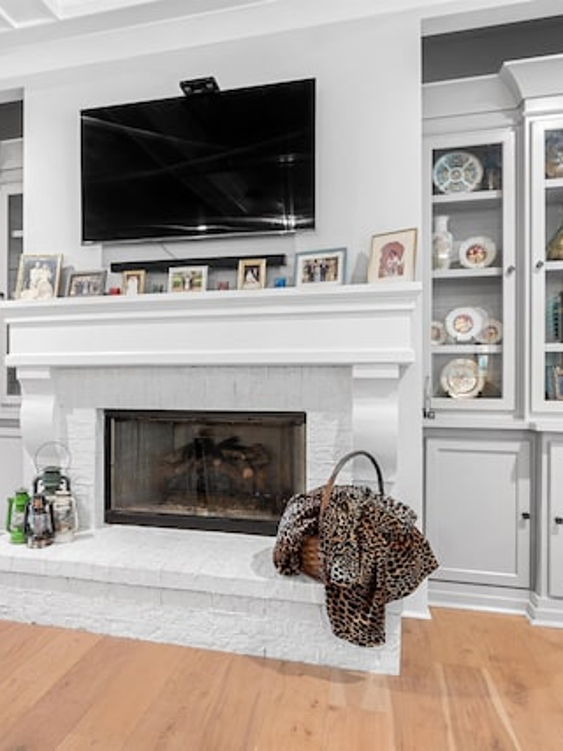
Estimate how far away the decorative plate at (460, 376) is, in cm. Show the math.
Edge pixels: (439, 378), (485, 378)
Physical size ~ 22.5 cm
Size in pixels = 485 - 439 = 46 px
Focal length ~ 550 px
Depth = focal length * physical size / size in pixels = 550 * 22.5 / 46 = 269.0 cm
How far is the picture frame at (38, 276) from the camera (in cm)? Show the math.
Edge pixels: (16, 275), (60, 275)
Physical size ~ 22.0 cm
Size in pixels = 60 - 16 = 44 px
Depth = focal length * physical size / size in pixels = 550 * 22.0 / 44 = 275.0 cm
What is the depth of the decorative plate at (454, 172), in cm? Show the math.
Edge pixels: (431, 171), (484, 171)
Physical size ~ 25.6 cm
Size in pixels = 484 - 431 = 53 px
Depth = focal length * physical size / size in pixels = 550 * 25.6 / 53 = 265.7 cm
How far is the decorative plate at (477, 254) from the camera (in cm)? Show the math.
Edge pixels: (458, 252), (497, 252)
Physical size ~ 19.0 cm
Size in pixels = 497 - 458 = 39 px
Depth = focal length * physical size / size in pixels = 550 * 19.0 / 39 = 267.9 cm
